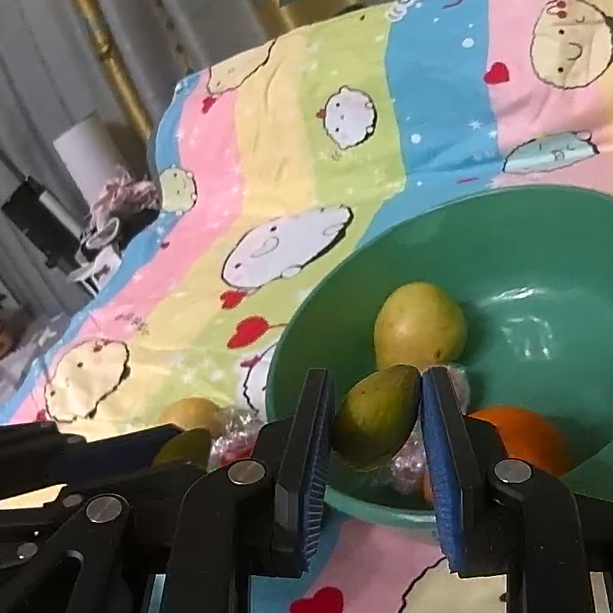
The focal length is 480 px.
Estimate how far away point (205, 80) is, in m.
0.697
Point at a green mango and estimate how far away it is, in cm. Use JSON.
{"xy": [376, 415], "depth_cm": 10.7}
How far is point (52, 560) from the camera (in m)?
0.050
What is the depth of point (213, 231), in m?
0.648
